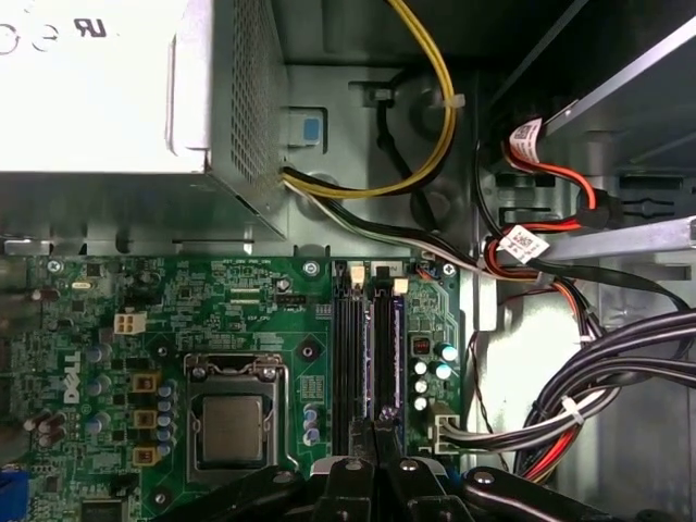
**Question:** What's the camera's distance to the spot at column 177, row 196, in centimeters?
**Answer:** 10.9 cm

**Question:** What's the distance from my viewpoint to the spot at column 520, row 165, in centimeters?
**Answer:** 17.9 cm

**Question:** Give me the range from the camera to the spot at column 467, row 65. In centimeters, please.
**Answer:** 23.6 cm

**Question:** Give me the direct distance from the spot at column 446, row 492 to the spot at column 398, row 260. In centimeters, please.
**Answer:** 13.9 cm

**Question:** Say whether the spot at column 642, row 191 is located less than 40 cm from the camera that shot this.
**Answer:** yes

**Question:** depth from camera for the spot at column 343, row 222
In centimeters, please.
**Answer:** 22.0 cm

